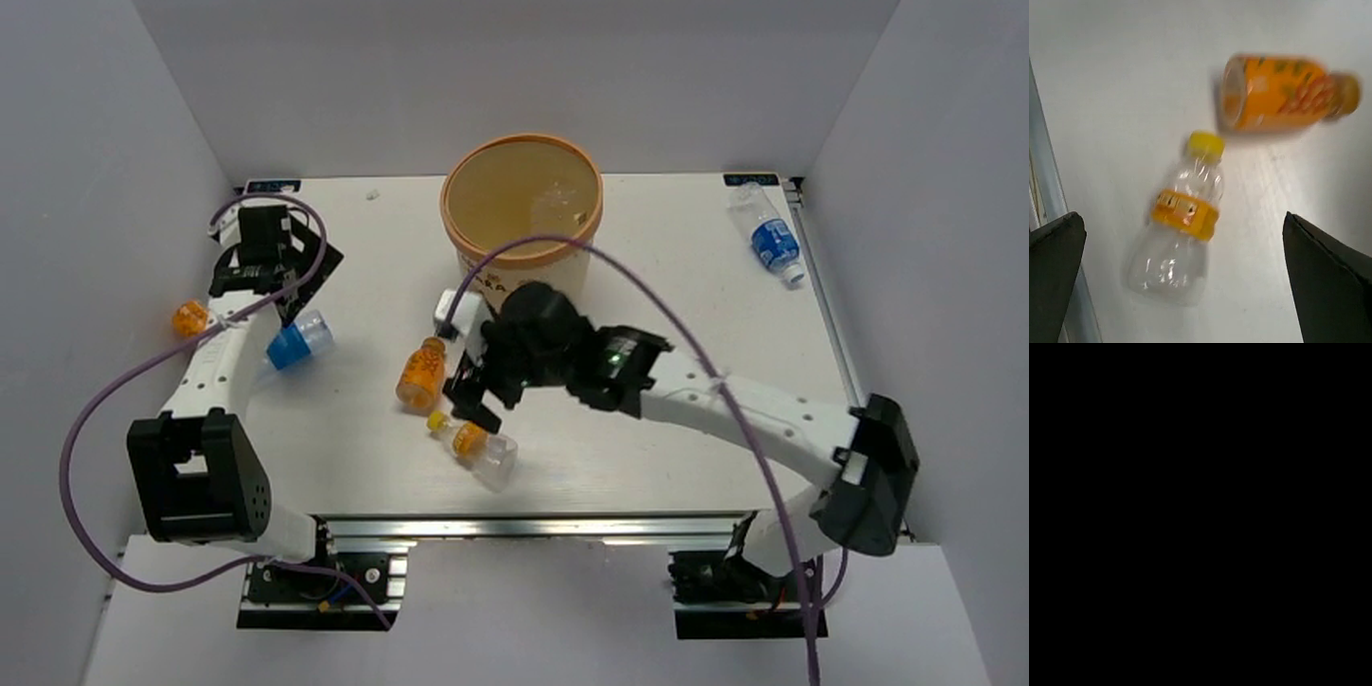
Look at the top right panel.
gripper aperture needed for the orange-juice bottle @ column 1279, row 93?
a) 13.7 centimetres
b) 6.3 centimetres
c) 2.9 centimetres
d) 1.3 centimetres
=> b) 6.3 centimetres
What is the depth value of the aluminium frame rail @ column 1029, row 185?
a) 34.6 centimetres
b) 59.8 centimetres
=> a) 34.6 centimetres
The orange-juice bottle @ column 1279, row 93, length end to end?
a) 12.3 centimetres
b) 1.5 centimetres
c) 3.1 centimetres
d) 6.1 centimetres
=> a) 12.3 centimetres
